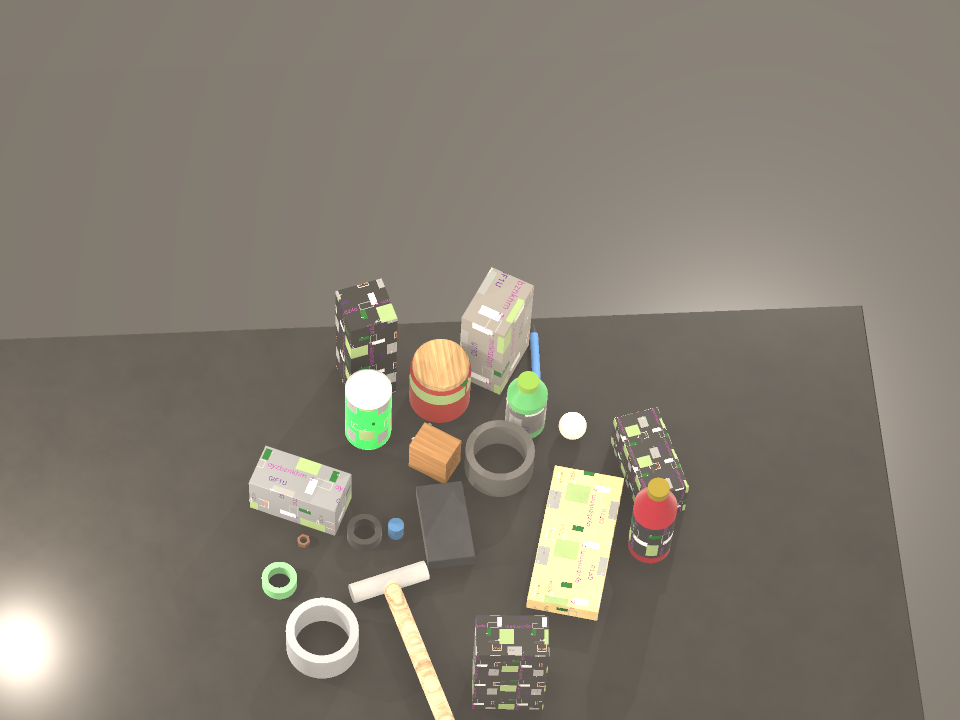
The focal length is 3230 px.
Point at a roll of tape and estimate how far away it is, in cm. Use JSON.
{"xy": [316, 614], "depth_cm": 442.9}
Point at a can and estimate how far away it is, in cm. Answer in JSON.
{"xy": [368, 409], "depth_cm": 448.9}
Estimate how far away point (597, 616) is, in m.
4.451
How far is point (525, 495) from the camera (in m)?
4.561
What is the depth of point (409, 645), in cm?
440.9
